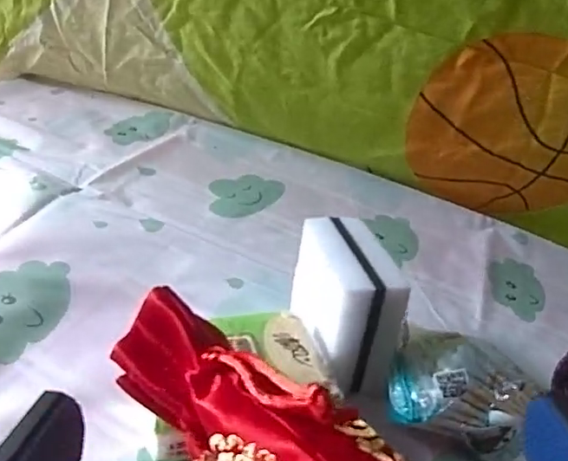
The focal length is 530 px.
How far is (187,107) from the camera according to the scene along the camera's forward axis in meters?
0.42

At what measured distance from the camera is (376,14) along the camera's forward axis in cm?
31.9

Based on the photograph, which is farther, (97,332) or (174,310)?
(97,332)

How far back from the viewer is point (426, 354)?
0.20 m

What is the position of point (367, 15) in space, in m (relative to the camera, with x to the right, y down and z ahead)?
(0.053, -0.141, 0.322)

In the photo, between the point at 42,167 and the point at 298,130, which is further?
the point at 298,130

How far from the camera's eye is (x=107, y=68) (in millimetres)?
419

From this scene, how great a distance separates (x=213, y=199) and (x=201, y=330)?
193mm

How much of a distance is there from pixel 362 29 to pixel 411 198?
129 millimetres

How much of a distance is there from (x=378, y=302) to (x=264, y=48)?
0.765 ft

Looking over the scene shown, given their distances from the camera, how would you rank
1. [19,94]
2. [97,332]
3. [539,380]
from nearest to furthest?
[97,332]
[539,380]
[19,94]

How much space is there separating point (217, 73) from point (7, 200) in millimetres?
180

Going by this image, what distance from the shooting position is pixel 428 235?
1.157ft

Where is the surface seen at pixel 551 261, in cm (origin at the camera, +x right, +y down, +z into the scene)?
(19.7, 2.2, 35.4)

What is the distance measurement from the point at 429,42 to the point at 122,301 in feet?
0.79

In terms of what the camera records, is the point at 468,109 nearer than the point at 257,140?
Yes

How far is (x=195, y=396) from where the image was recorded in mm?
136

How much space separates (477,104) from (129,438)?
28.5 centimetres

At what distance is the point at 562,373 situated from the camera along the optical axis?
0.22m

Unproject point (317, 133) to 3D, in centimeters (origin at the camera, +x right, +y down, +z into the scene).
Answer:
(2.5, -7.1, 38.7)

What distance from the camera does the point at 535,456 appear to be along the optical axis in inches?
3.87

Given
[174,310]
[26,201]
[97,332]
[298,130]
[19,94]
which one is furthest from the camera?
[19,94]

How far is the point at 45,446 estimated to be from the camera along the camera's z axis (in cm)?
8.9
